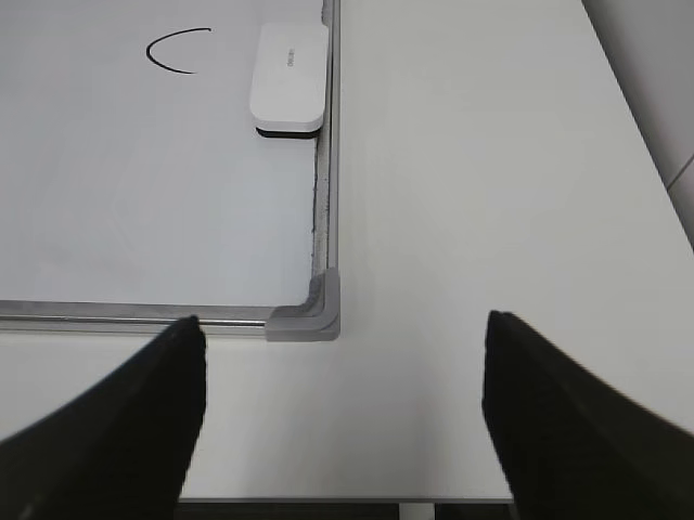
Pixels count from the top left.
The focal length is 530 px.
(1) To line the hand up with the eraser, how far left or right, and how far up or down? Tell me briefly.
Solution: That's 0.039 m to the left and 0.013 m up.
(2) How much more must the gripper move forward for its fingers to be level with the eraser? Tell me briefly.
Solution: About 0.373 m, forward only.
